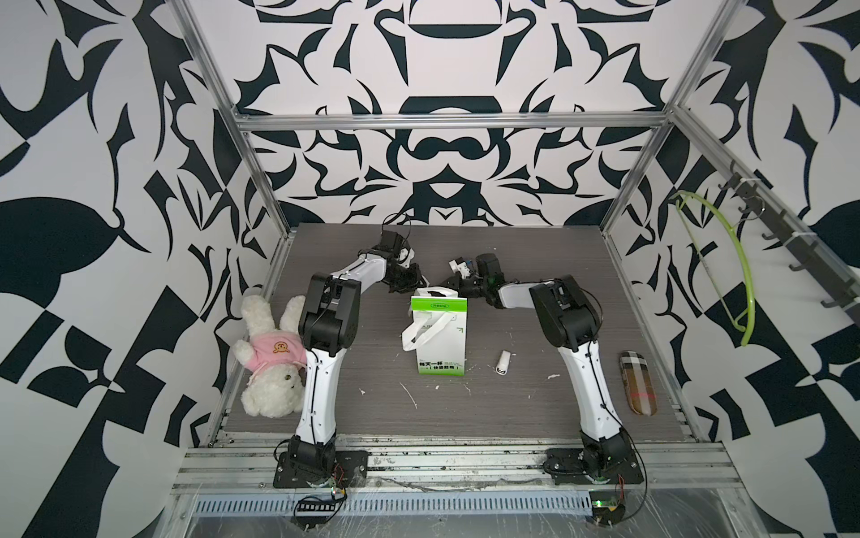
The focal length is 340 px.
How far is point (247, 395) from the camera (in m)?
0.77
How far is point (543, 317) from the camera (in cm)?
67.1
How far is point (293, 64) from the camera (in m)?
0.84
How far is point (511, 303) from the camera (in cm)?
83.2
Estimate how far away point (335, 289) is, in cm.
64.8
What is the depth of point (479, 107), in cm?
93.9
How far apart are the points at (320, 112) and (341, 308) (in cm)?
61.3
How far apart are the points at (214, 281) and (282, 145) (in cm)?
43.7
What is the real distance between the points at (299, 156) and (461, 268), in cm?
60.5
